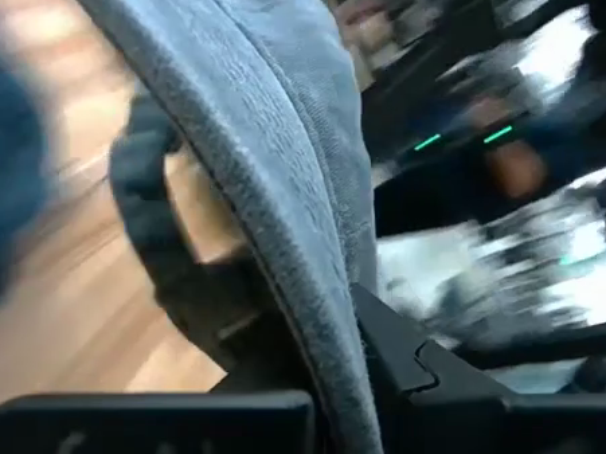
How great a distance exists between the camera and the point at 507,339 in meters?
0.608

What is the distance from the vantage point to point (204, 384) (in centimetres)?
45.7

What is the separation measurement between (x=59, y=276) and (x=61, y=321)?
1.53 inches

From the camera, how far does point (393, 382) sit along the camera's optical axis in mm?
64

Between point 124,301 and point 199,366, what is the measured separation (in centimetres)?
11.1

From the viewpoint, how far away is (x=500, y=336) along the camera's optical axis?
61.5 centimetres

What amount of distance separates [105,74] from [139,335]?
0.295 metres

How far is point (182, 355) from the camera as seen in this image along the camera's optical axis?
0.445 meters

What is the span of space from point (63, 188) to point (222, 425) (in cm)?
41.7

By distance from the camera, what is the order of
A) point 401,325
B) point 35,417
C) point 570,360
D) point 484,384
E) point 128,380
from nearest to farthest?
point 35,417 → point 484,384 → point 401,325 → point 128,380 → point 570,360

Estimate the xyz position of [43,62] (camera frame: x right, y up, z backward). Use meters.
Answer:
(-0.253, 0.161, -0.420)

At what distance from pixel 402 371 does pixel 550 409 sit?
3.1 cm

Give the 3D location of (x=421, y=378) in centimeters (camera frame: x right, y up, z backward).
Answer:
(1.7, -2.2, -6.2)

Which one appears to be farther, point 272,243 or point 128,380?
point 128,380

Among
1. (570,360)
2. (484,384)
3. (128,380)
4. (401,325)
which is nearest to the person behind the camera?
(484,384)

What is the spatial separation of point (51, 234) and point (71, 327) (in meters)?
0.081

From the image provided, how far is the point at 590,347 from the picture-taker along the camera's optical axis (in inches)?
22.14

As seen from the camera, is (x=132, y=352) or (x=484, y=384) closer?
(x=484, y=384)

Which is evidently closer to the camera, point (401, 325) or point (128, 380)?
point (401, 325)

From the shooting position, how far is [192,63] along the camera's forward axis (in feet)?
0.218

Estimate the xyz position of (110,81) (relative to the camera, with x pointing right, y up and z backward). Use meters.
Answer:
(-0.219, 0.166, -0.492)

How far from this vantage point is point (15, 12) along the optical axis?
1.344 feet

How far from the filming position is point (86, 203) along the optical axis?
40.8 centimetres
